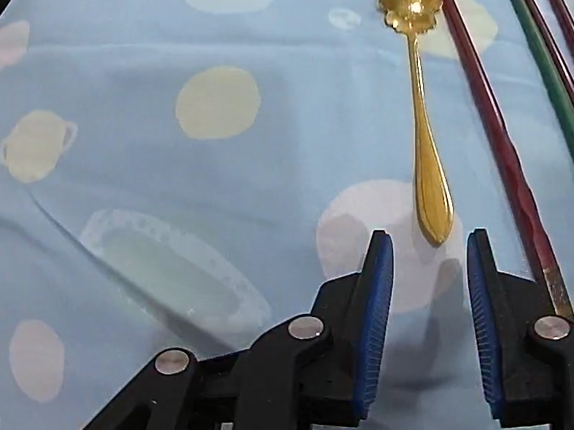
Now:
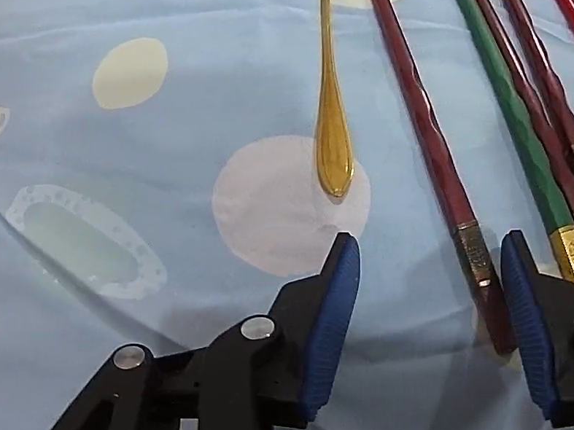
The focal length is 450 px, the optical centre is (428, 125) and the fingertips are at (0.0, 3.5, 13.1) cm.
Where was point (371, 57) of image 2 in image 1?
[460, 109]
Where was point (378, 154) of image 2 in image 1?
[471, 203]
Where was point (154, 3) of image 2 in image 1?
[235, 29]
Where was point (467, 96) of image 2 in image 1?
[548, 152]
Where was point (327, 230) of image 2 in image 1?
[425, 269]
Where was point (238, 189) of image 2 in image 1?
[342, 230]
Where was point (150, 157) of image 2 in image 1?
[246, 192]
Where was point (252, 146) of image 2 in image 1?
[353, 189]
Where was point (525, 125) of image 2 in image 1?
out of view
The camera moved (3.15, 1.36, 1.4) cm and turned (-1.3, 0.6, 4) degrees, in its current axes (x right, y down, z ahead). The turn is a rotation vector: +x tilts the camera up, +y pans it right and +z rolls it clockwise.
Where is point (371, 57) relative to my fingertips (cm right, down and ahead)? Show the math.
Same point in image 1: (460, 109)
Lens distortion: small
Without the rotation = (460, 109) rotated by (1.3, -0.6, -4) degrees = (454, 97)
Shift in x = 454 - 371 = 83 px
Pixels from centre = 454 - 428 = 26 px
Depth = (focal length · move right - pixels from centre · move ahead) / shift = (450 · 3.15 - 26 · 1.4) / 83 = (1417.5 - 36.4) / 83 = 1381.1 / 83 = 16.6 cm
Right of the camera = (x - centre x) · depth / focal length = (371 - 428) · 16.6 / 450 = -2.1 cm
Down from the camera = (y - centre y) · depth / focal length = (57 - 125) · 16.6 / 450 = -2.5 cm
Offset = (right, down, depth) - fingertips = (-2.1, -2.5, 16.6) - (0.0, 3.5, 13.1) = (-2.1, -6.0, 3.5) cm
Is that point where the fingertips would close? no
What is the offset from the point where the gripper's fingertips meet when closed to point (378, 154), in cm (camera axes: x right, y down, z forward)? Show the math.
Same point in image 1: (471, 203)
Lens distortion: small
Without the rotation = (471, 203) rotated by (1.3, -0.6, -4) degrees = (471, 189)
Shift in x = 471 - 378 = 93 px
Pixels from centre = 471 - 428 = 43 px
Depth = (focal length · move right - pixels from centre · move ahead) / shift = (450 · 3.15 - 43 · 1.4) / 93 = (1417.5 - 60.2) / 93 = 1357.3 / 93 = 14.6 cm
Right of the camera = (x - centre x) · depth / focal length = (378 - 428) · 14.6 / 450 = -1.6 cm
Down from the camera = (y - centre y) · depth / focal length = (154 - 125) · 14.6 / 450 = 0.9 cm
Offset = (right, down, depth) - fingertips = (-1.6, 0.9, 14.6) - (0.0, 3.5, 13.1) = (-1.6, -2.6, 1.5) cm
Is that point where the fingertips would close? no
